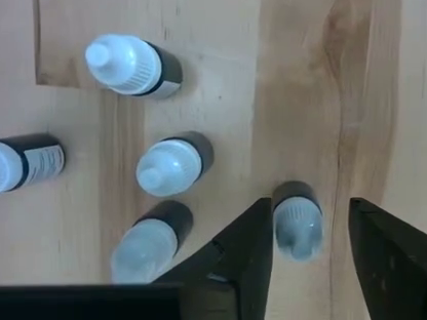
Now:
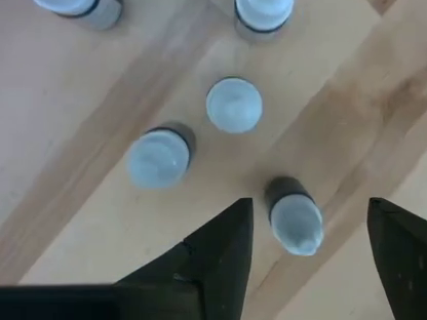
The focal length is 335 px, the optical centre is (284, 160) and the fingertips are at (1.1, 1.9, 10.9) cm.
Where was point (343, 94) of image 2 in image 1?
[277, 81]
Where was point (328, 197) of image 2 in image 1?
[334, 176]
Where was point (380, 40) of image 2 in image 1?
[274, 9]
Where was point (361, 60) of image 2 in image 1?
[270, 38]
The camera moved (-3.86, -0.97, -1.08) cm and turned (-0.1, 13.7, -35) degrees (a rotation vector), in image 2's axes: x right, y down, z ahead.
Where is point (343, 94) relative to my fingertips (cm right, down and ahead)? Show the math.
In image 1: (277, 81)
Lens distortion: small
With the camera's turn undone = (277, 81) rotated by (0.1, -13.7, 35) degrees = (248, 66)
Parallax in x = 248 - 343 = -95 px
Pixels from centre = 248 - 284 = -36 px
Depth = (focal length · move right - pixels from centre · move ahead) / parallax = (335 · (-3.86) - (-36) · (-1.08)) / (-95) = (-1293.1 - 38.88) / (-95) = -1331.98 / (-95) = 14.0 cm
Right of the camera = (x - centre x) · depth / focal length = (343 - 284) · 14.0 / 335 = 2.5 cm
Down from the camera = (y - centre y) · depth / focal length = (94 - 160) · 14.0 / 335 = -2.8 cm
Offset = (right, down, depth) - fingertips = (2.5, -2.8, 14.0) - (1.1, 1.9, 10.9) = (1.4, -4.7, 3.1) cm
Would closing now pinch that exact spot? no
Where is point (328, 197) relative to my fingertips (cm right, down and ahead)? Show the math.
In image 1: (334, 176)
Lens distortion: small
With the camera's turn undone = (334, 176) rotated by (0.1, -13.7, 35) degrees = (240, 177)
Parallax in x = 240 - 328 = -88 px
Pixels from centre = 240 - 284 = -44 px
Depth = (focal length · move right - pixels from centre · move ahead) / parallax = (335 · (-3.86) - (-44) · (-1.08)) / (-88) = (-1293.1 - 47.52) / (-88) = -1340.62 / (-88) = 15.2 cm
Right of the camera = (x - centre x) · depth / focal length = (328 - 284) · 15.2 / 335 = 2.0 cm
Down from the camera = (y - centre y) · depth / focal length = (197 - 160) · 15.2 / 335 = 1.7 cm
Offset = (right, down, depth) - fingertips = (2.0, 1.7, 15.2) - (1.1, 1.9, 10.9) = (0.9, -0.2, 4.3) cm
Would closing now pinch that exact spot? no
